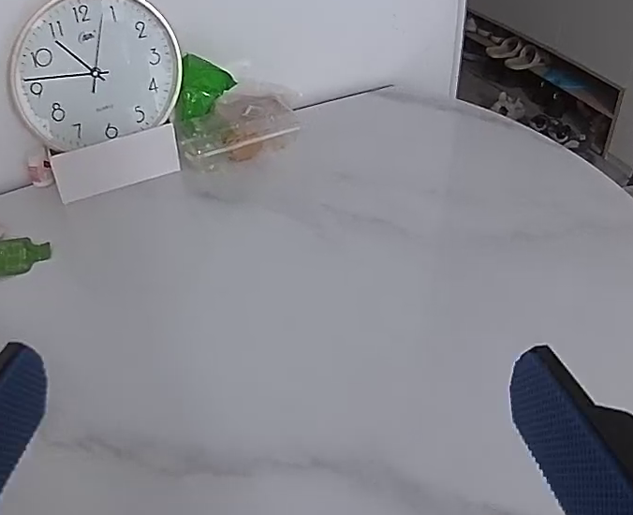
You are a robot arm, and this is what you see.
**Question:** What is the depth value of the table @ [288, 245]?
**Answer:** 74.7 centimeters

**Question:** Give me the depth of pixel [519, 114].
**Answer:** 242.3 centimeters

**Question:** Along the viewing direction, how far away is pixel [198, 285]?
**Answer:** 69.5 centimeters

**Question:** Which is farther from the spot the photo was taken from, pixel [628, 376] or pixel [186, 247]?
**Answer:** Pixel [186, 247]

